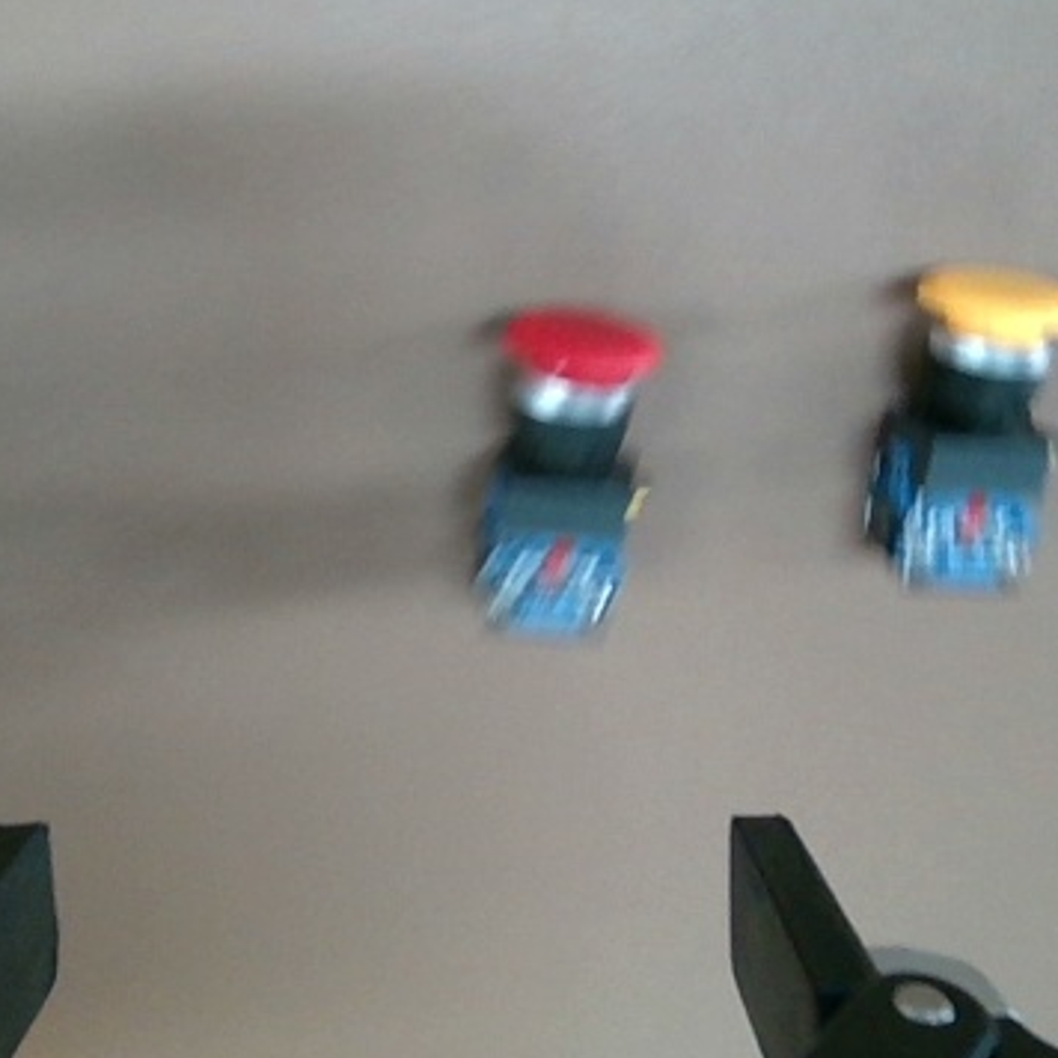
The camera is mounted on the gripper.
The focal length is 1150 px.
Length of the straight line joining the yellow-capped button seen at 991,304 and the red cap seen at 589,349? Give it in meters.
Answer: approx. 0.097 meters
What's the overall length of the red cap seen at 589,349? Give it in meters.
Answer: approx. 0.038 meters
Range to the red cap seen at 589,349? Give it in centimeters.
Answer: approx. 27.7 centimeters
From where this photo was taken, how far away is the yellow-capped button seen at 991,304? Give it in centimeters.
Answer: approx. 27.6 centimeters
